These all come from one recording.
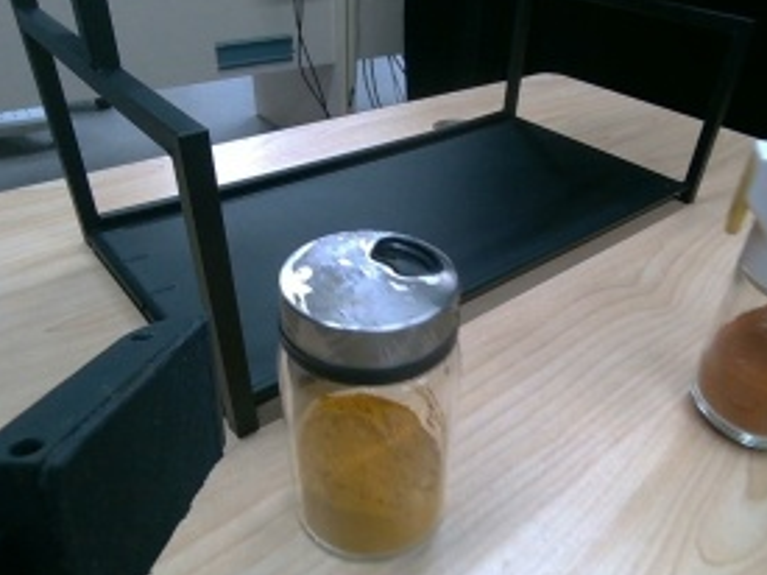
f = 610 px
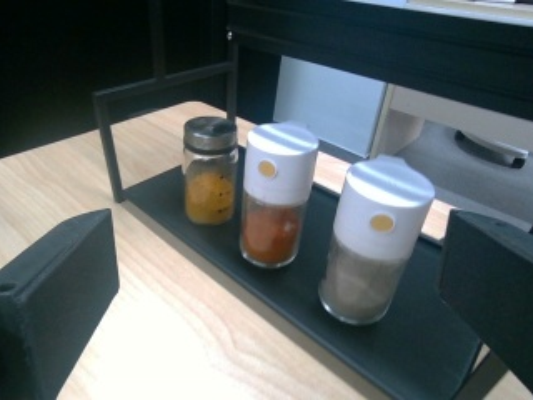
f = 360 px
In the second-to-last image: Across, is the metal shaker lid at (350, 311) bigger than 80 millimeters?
No
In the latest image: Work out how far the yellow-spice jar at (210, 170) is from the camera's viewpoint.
398 millimeters
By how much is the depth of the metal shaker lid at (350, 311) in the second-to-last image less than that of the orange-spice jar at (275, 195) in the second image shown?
142 millimeters
